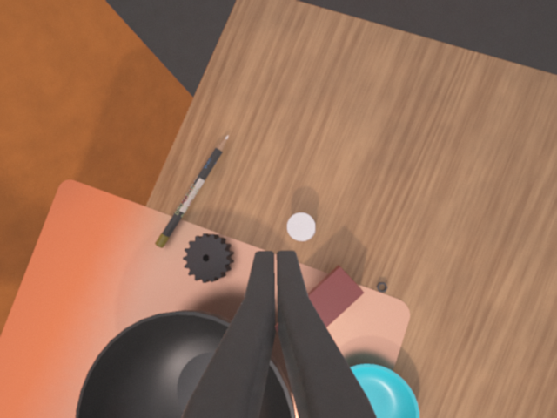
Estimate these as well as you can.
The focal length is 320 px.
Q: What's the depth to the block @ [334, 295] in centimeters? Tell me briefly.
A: 30.6 cm or so.
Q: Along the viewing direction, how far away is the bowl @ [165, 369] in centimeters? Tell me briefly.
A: Roughly 34.9 cm from the viewpoint.
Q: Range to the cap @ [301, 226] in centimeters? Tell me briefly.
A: Roughly 32.8 cm.
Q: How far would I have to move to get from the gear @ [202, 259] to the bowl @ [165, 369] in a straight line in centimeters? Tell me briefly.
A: roughly 12.6 cm
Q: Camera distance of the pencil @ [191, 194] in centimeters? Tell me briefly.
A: It's 36.5 cm away.
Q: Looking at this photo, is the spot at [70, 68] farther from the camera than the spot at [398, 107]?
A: Yep.
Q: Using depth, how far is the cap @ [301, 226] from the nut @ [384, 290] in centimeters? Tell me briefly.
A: approx 10.7 cm
